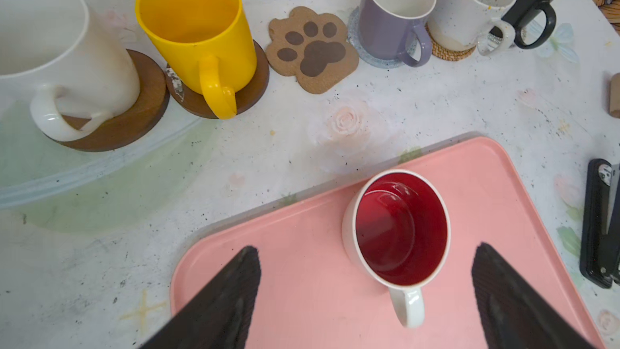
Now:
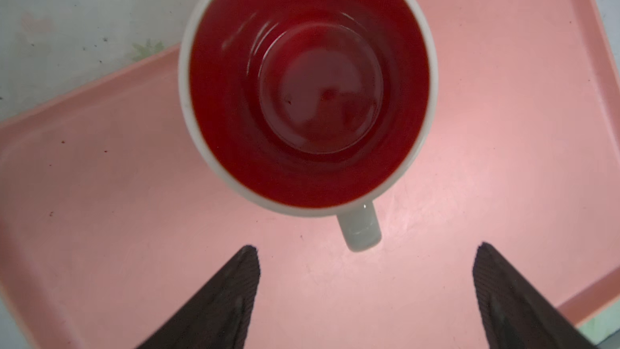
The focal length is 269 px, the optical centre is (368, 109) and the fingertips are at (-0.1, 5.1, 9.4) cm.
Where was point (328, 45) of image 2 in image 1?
[384, 205]
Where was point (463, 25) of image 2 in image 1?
[456, 197]
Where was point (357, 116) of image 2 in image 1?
[398, 248]
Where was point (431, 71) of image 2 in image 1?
[447, 221]
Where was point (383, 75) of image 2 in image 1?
[415, 223]
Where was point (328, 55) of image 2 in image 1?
[384, 209]
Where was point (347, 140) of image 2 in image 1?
[395, 262]
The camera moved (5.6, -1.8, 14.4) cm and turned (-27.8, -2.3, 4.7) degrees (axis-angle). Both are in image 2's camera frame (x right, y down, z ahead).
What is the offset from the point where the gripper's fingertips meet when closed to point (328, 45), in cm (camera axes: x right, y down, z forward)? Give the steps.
In image 1: (384, 205)
Lens distortion: small
Corrected for the turn = (384, 205) rotated by (27.8, 2.3, -4.7) degrees = (396, 69)
Shift in x = 396 - 328 = 68 px
Pixels from centre = 396 - 368 = 28 px
Depth = (focal length * move right - pixels from centre * move ahead) / shift = (269 * 5.6 - 28 * 14.4) / 68 = (1506.4 - 403.2) / 68 = 1103.2 / 68 = 16.2 cm
Right of the camera ~ -2.4 cm
Down from the camera ~ -3.6 cm
From the fingertips = (right, down, depth) - fingertips = (-2.4, -3.6, 16.2) - (-0.1, 5.1, 9.4) = (-2.3, -8.7, 6.8) cm
Would closing now pinch that exact spot? no
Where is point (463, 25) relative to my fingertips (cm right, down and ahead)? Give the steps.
In image 1: (456, 197)
Lens distortion: small, but non-square pixels can throw off triangulation
Estimated depth ~ 18.0 cm
Right of the camera ~ 6.4 cm
Down from the camera ~ -5.3 cm
From the fingertips = (right, down, depth) - fingertips = (6.4, -5.3, 18.0) - (-0.1, 5.1, 9.4) = (6.5, -10.4, 8.6) cm
Would closing now pinch that exact spot? no
